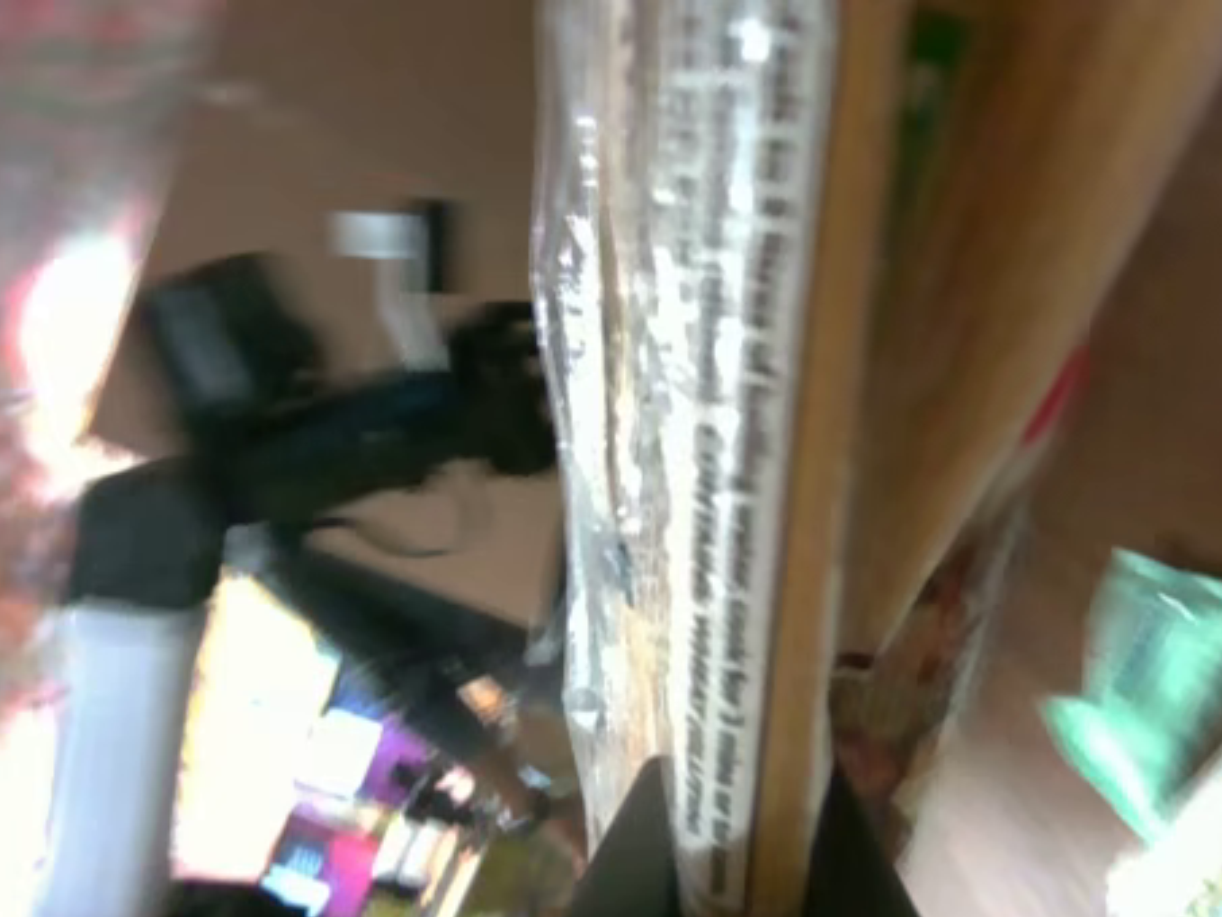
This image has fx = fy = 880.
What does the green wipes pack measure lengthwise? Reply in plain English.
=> Roughly 12.3 cm.
